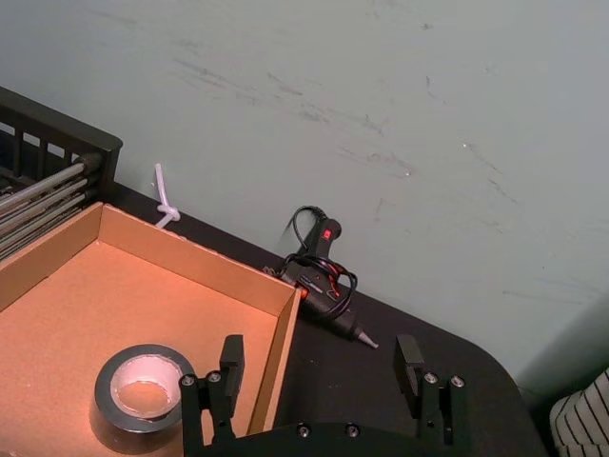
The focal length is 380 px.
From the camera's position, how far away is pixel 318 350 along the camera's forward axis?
35.0 cm

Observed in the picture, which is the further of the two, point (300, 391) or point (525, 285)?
point (525, 285)

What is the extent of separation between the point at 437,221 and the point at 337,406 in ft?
0.740

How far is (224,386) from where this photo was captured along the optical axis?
15.2 centimetres

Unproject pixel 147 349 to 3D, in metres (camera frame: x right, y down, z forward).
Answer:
(-0.106, 0.077, 0.249)

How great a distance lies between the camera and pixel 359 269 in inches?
17.97

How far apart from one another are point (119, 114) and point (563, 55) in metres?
0.448

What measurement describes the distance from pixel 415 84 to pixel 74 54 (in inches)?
14.03

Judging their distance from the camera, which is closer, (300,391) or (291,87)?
(300,391)

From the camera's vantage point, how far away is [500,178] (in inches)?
15.27

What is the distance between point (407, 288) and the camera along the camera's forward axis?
0.460 m

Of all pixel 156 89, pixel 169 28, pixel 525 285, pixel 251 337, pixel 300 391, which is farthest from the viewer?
pixel 525 285

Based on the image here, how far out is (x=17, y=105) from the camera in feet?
1.048

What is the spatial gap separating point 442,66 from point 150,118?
1.010 feet

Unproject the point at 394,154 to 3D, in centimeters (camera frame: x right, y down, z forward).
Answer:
(9.1, -8.3, 39.1)

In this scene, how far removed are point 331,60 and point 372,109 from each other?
6.2 cm

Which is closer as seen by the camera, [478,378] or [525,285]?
[478,378]

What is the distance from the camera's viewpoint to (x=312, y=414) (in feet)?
0.956

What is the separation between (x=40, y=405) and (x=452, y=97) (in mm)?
404

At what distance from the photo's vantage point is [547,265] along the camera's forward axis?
1.397 feet

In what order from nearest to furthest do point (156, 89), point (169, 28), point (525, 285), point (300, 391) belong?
point (300, 391), point (169, 28), point (156, 89), point (525, 285)

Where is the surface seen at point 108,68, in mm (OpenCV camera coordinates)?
(-212, -177, 395)

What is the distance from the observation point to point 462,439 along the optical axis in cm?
13.7
